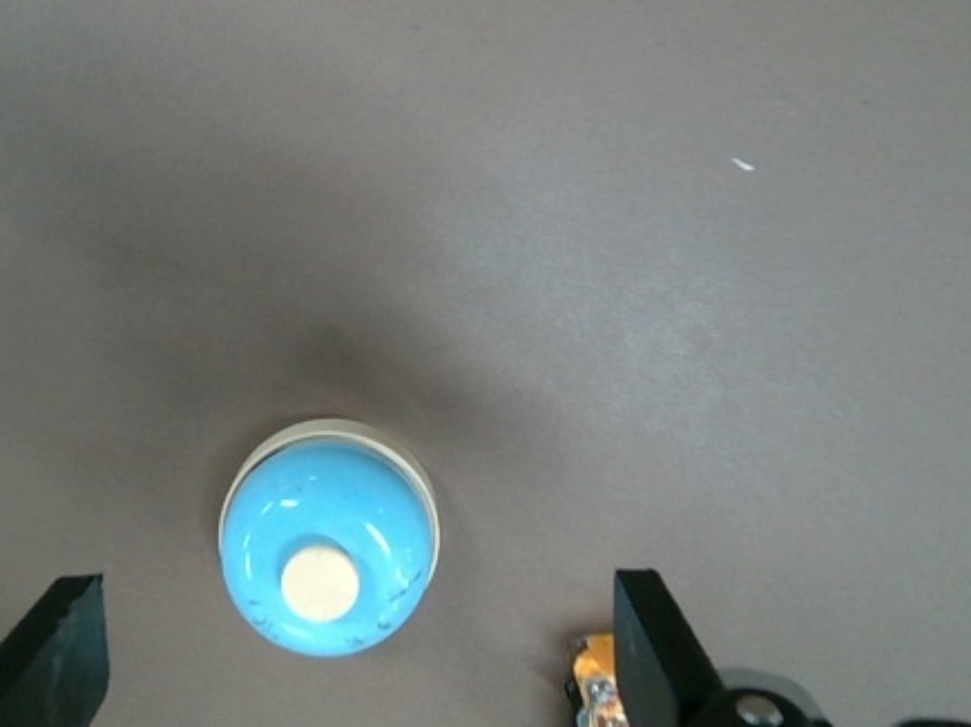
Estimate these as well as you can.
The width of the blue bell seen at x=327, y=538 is 6.1 cm.
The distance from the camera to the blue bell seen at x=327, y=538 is 22.4 cm.
